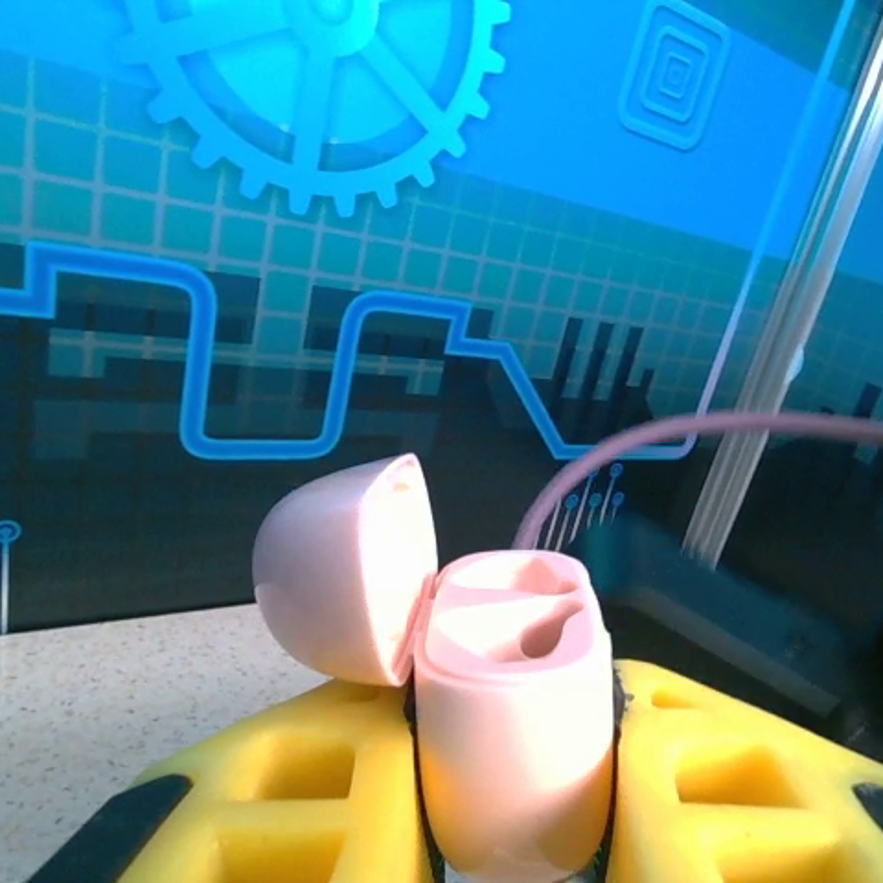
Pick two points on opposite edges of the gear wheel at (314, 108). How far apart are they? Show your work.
Physical span ≈ 25.4 cm
Edge pixels: (148, 108), (488, 108)
Span in the image = 488 - 148 = 340 px
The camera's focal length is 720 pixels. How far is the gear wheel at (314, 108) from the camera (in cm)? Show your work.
Depth = focal length * physical span / span in the image = 720 * 25.4 / 340 = 53.8 cm
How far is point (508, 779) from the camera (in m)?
0.065
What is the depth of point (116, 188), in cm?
46.8
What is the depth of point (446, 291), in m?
0.632
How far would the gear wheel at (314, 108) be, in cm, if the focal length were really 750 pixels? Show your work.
Depth = focal length * physical span / span in the image = 750 * 25.4 / 340 = 56.0 cm
